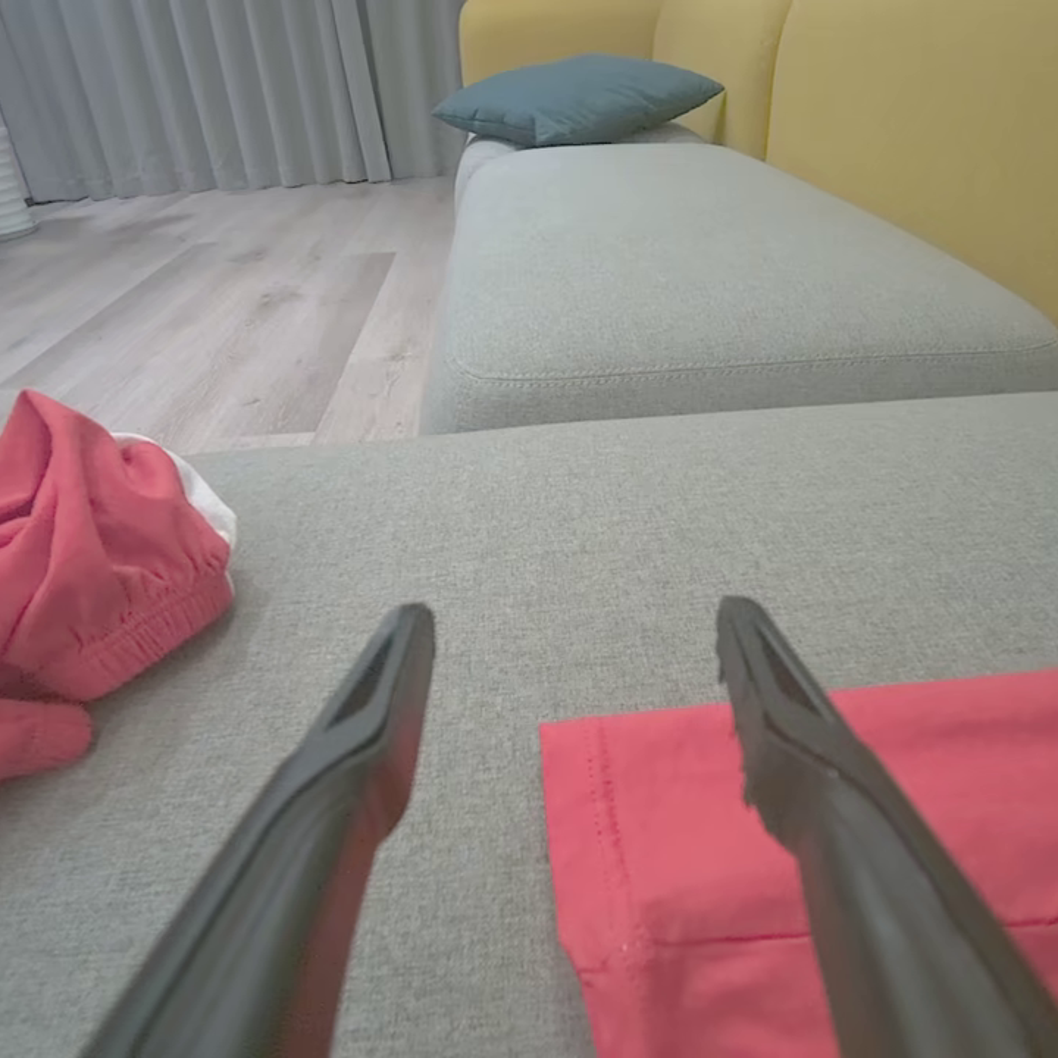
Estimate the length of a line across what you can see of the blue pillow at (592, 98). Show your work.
Actual span ≈ 66.0 cm
Edge pixels: (434, 113), (722, 86)
Span in the image = √((722 - 434)² + (113 - 86)²) = 289 px
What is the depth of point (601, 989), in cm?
15.1
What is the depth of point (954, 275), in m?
0.683
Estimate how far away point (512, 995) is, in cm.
16.1
